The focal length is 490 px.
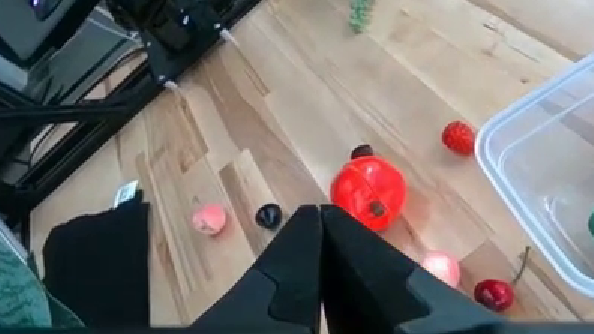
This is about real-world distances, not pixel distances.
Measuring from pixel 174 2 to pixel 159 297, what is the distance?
39.5cm

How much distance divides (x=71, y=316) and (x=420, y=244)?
10.18 inches

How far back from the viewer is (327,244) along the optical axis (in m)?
0.088

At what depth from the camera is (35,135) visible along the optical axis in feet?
2.919

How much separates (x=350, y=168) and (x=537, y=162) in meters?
0.137

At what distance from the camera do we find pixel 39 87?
133.25 inches

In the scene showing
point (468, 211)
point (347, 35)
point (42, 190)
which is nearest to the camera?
point (468, 211)

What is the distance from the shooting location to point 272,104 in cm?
56.3

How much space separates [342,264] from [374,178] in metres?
0.304

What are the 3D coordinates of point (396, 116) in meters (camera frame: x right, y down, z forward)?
(0.092, -0.048, 0.456)

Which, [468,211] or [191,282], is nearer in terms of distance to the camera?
[468,211]

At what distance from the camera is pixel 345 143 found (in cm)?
47.5

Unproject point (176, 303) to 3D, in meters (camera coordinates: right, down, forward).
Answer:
(-0.121, 0.136, 0.489)

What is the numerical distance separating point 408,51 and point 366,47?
53 millimetres

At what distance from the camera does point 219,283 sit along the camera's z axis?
47.2cm

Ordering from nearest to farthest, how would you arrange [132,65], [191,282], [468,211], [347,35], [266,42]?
[468,211]
[191,282]
[347,35]
[266,42]
[132,65]

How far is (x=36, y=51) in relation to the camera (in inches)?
38.10

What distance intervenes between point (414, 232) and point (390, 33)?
22.9cm

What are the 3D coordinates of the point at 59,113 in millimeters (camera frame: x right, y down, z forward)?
(-338, -77, 675)

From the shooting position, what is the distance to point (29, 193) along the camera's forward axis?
2.438 ft

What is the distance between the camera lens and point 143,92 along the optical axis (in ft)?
2.328

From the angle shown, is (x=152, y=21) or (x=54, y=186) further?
(x=54, y=186)

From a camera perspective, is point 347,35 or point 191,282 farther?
point 347,35
